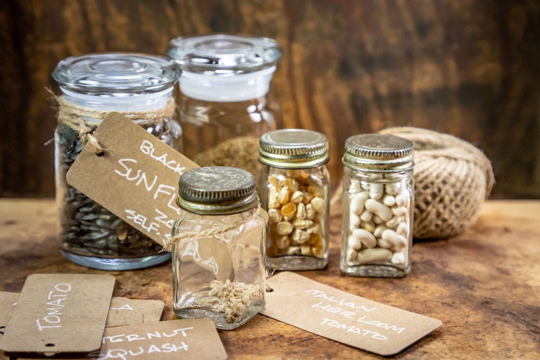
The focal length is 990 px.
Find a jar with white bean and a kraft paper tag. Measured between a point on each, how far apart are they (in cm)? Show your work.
Jar with white bean: at (377, 206), depth ≈ 64.8 cm
Kraft paper tag: at (343, 315), depth ≈ 61.4 cm
Offset across the image ≈ 7.1 cm
Depth offset = 64.8 - 61.4 = 3.4 cm
Total distance = sqrt(offset across the image^2 + depth offset^2) = sqrt(7.1^2 + 3.4^2) = 7.9 cm
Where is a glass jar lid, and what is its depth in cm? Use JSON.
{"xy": [116, 73], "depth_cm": 65.2}
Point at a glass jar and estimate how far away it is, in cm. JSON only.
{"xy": [81, 118], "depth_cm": 64.9}
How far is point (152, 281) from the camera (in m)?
0.662
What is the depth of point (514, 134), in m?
0.834
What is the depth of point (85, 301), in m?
0.621
